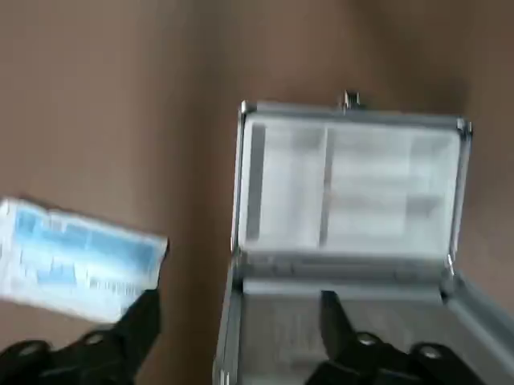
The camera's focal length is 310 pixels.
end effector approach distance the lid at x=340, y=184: 204 millimetres.
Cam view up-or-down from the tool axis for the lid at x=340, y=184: Up.
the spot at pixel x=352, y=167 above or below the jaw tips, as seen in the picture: Above.
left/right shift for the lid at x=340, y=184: Right 97 millimetres.
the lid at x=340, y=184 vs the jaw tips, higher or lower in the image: Higher.
